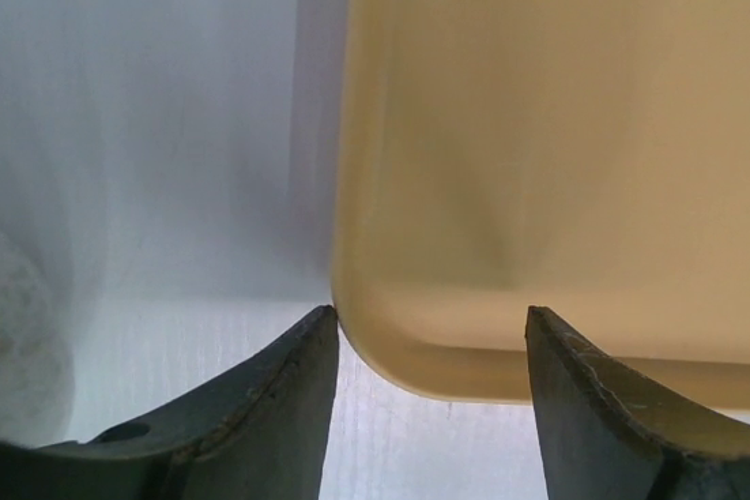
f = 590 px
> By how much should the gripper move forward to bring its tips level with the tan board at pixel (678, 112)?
The tan board at pixel (678, 112) is 4.3 cm ahead.
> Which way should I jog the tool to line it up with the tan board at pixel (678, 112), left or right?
From what I can see, right.
